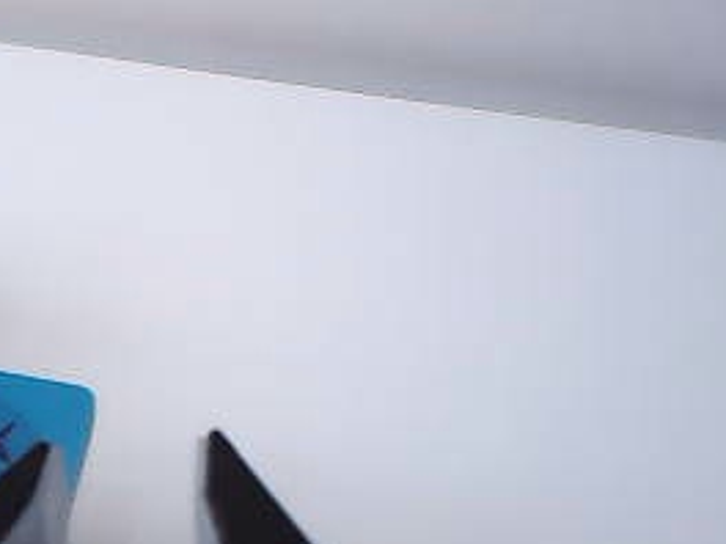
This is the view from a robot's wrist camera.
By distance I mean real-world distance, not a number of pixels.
Distance, point <466, 325> to point <694, 355>?
Around 7.5 cm
Find the white table. Give the pixel, then the depth in cm. If it isn't there, say can't see it.
<631, 418>, 40.8 cm
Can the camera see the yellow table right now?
No
